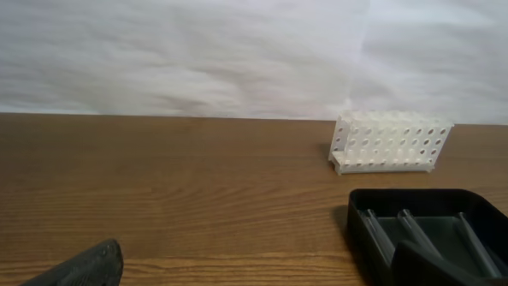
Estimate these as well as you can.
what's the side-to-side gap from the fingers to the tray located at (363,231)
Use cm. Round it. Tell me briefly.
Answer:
Around 11 centimetres right.
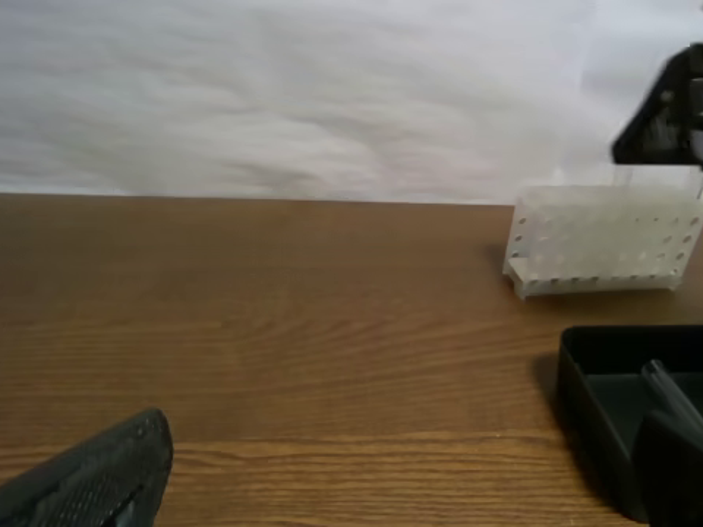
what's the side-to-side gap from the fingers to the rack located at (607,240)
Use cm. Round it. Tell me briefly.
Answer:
Around 17 centimetres right.
